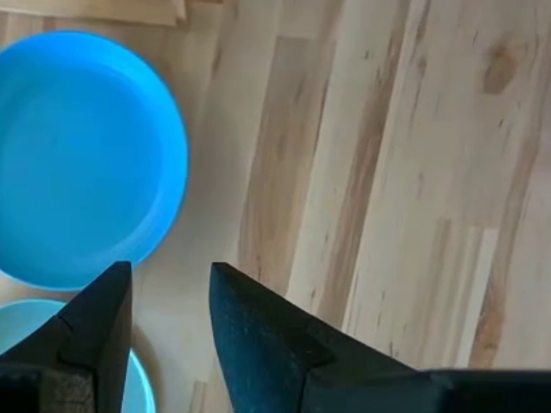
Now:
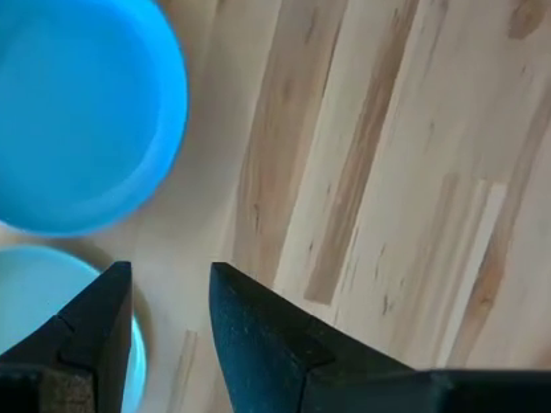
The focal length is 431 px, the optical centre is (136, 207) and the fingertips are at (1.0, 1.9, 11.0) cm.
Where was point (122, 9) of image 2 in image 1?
[124, 78]
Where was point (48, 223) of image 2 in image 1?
[55, 276]
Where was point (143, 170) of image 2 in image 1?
[148, 223]
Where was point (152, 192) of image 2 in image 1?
[158, 245]
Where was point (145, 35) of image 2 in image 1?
[144, 99]
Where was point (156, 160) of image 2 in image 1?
[161, 215]
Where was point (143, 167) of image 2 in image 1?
[148, 221]
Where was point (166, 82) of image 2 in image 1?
[166, 143]
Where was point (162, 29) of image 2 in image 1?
[161, 93]
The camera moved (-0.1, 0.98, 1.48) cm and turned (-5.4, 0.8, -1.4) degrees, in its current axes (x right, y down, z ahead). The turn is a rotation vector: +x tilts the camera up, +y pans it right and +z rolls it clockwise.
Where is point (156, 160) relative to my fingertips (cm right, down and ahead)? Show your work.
In image 1: (161, 215)
Lens distortion: small
Without the rotation = (161, 215) rotated by (5.4, -0.8, 1.4) degrees = (155, 175)
Parallax in y = 175 - 160 = 15 px
Pixels from centre = 175 - 207 = -32 px
Depth = (focal length * move down - pixels from centre * move ahead) / parallax = (431 * 0.98 - (-32) * 1.48) / 15 = (422.38 - (-47.36)) / 15 = 469.74 / 15 = 31.3 cm
Right of the camera = (x - centre x) * depth / focal length = (156 - 136) * 31.3 / 431 = 1.5 cm
Down from the camera = (y - centre y) * depth / focal length = (160 - 207) * 31.3 / 431 = -3.4 cm
From the fingertips = (right, down, depth) - fingertips = (1.5, -3.4, 31.3) - (1.0, 1.9, 11.0) = (0.5, -5.3, 20.3) cm
Between the fingers? no
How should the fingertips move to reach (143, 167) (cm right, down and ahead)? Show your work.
In image 1: (148, 221)
Lens distortion: small
Without the rotation = (148, 221) rotated by (5.4, -0.8, 1.4) degrees = (142, 181)
Parallax in y = 181 - 167 = 14 px
Pixels from centre = 181 - 207 = -26 px
Depth = (focal length * move down - pixels from centre * move ahead) / parallax = (431 * 0.98 - (-26) * 1.48) / 14 = (422.38 - (-38.48)) / 14 = 460.86 / 14 = 32.9 cm
Right of the camera = (x - centre x) * depth / focal length = (143 - 136) * 32.9 / 431 = 0.5 cm
Down from the camera = (y - centre y) * depth / focal length = (167 - 207) * 32.9 / 431 = -3.1 cm
From the fingertips = (right, down, depth) - fingertips = (0.5, -3.1, 32.9) - (1.0, 1.9, 11.0) = (-0.5, -5.0, 21.9) cm
Between the fingers? no
